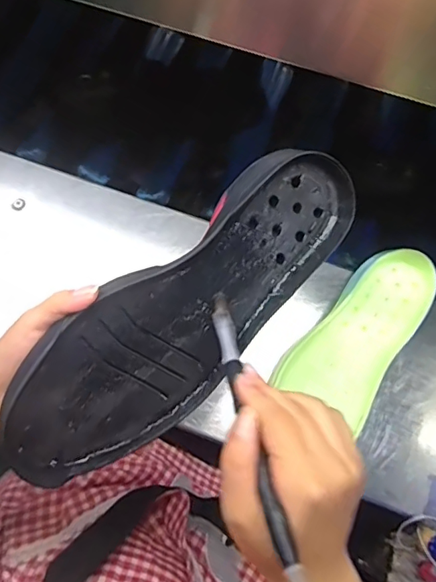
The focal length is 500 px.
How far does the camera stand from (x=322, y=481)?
0.278m

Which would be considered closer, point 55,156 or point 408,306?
point 408,306

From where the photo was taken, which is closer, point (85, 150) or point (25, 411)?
point (25, 411)

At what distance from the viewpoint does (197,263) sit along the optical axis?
1.210 feet

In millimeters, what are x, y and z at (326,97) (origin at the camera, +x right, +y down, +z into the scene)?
(175, -316, 781)

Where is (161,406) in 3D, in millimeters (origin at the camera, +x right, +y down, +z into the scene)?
(-43, 80, 382)

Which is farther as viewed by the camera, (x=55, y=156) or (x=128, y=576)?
(x=55, y=156)

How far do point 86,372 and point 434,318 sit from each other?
43.9 cm

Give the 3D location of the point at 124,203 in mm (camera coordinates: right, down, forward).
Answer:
(-123, -117, 640)

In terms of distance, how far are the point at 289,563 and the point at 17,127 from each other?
2.306 feet

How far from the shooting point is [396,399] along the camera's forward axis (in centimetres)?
60.2

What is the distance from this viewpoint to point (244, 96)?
0.677m

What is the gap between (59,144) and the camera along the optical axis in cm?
68.1

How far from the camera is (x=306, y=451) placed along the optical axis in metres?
0.286

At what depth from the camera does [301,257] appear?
40.4 centimetres

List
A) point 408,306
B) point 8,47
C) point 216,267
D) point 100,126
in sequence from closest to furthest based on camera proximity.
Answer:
1. point 216,267
2. point 408,306
3. point 100,126
4. point 8,47

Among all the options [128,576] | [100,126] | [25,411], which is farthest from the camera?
[100,126]

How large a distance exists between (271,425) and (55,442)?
0.491 ft

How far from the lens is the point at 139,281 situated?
0.356 meters

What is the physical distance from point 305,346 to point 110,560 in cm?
28.1

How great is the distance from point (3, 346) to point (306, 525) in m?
0.217

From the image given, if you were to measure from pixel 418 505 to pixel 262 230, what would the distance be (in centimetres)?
36.8

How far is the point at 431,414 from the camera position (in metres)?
0.602
